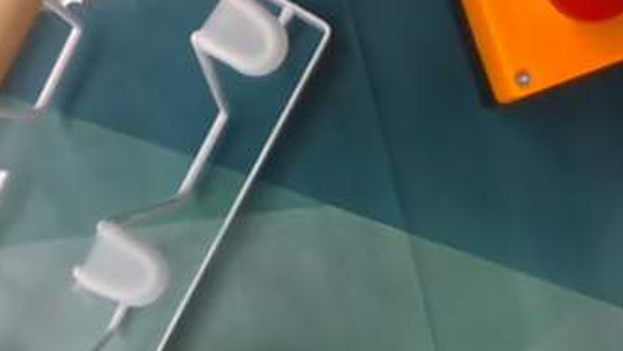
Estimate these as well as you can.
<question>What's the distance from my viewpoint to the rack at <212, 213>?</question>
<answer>405 mm</answer>
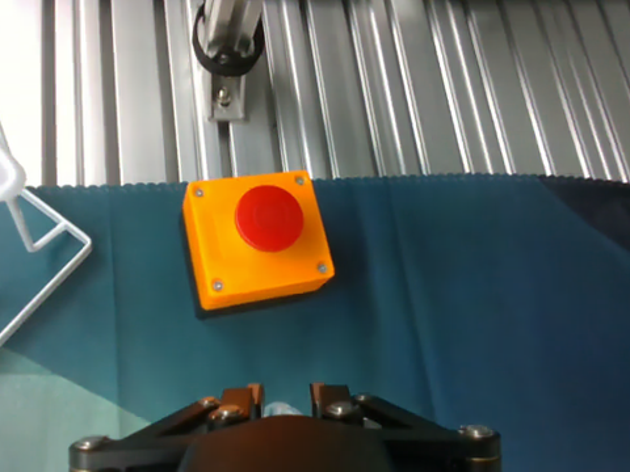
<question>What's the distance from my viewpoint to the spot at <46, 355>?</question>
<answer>351 mm</answer>
